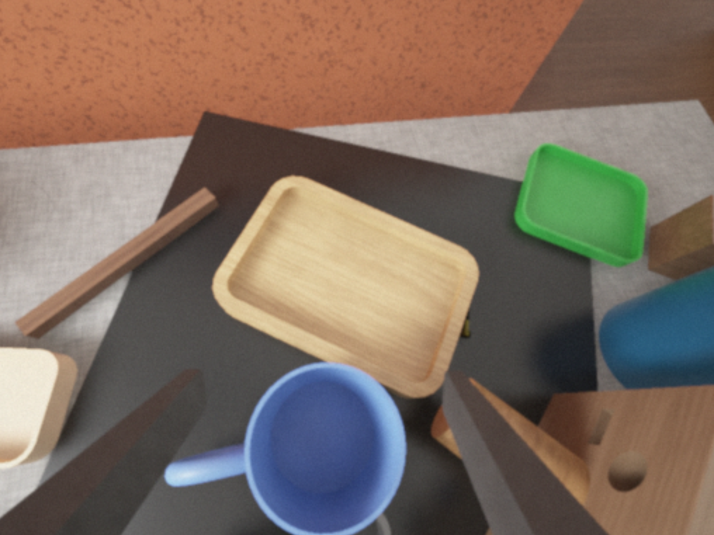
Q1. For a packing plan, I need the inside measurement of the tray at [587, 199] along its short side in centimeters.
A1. 8

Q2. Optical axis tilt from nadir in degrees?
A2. 23

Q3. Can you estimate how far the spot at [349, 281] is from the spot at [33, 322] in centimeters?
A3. 20

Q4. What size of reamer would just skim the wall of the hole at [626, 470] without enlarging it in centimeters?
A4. 2

